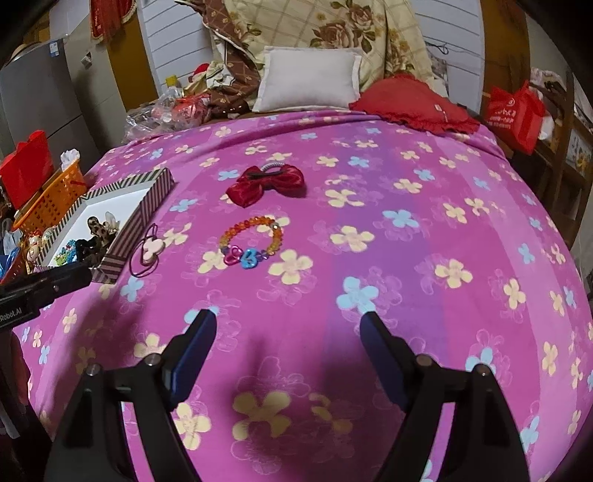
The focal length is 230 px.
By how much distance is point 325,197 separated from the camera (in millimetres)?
282

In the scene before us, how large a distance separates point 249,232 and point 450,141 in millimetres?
526

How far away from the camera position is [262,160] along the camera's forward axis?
377mm

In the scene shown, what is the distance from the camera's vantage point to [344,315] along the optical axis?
17.7 centimetres

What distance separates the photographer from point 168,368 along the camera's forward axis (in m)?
0.07

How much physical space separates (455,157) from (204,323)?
0.52 metres

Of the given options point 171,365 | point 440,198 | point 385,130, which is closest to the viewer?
point 171,365

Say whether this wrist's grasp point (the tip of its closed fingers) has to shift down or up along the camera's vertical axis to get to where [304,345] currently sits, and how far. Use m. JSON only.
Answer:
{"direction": "down", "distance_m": 0.035}

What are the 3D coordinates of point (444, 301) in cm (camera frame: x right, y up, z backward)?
(14.4, -4.3, -16.7)

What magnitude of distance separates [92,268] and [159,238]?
0.11m

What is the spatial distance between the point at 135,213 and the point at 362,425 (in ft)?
1.17

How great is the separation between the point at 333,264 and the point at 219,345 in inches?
5.00

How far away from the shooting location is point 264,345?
0.554ft

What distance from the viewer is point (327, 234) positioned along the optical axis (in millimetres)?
239

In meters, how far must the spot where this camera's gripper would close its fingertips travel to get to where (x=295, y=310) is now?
0.06

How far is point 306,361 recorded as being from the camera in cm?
15.6

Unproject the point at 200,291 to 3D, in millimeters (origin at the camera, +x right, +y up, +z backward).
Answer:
(-85, -37, -211)

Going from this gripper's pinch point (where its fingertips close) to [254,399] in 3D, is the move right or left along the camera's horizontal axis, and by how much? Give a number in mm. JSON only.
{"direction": "left", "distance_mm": 24}

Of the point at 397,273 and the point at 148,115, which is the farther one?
the point at 148,115

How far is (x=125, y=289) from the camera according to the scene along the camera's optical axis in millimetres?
224

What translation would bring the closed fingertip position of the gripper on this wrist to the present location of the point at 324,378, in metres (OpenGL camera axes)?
(0.027, -0.055, -0.016)

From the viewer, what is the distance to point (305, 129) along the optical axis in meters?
0.47

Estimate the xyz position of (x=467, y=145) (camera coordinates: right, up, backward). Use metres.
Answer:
(0.452, 0.269, -0.381)

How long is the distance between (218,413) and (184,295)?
4.75 inches

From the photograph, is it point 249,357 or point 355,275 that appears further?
point 355,275

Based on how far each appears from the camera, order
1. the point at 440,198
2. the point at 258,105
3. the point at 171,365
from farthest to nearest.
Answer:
the point at 258,105, the point at 440,198, the point at 171,365

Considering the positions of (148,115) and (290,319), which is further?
(148,115)
